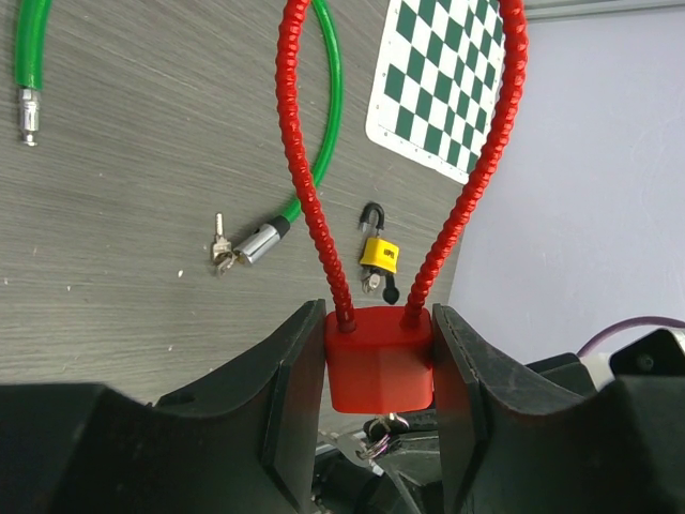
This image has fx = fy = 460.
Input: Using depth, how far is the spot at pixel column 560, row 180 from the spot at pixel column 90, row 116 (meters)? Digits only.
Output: 0.679
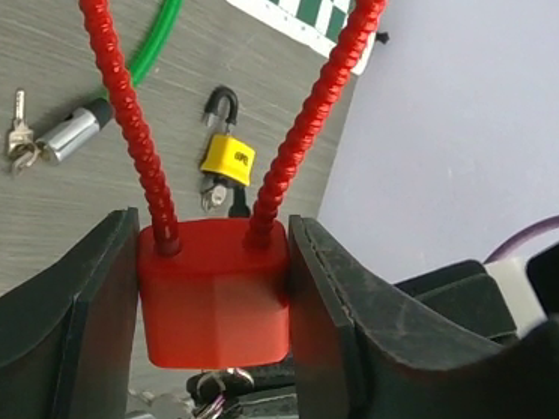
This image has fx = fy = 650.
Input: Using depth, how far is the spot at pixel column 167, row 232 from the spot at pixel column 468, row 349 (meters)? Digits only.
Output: 0.074
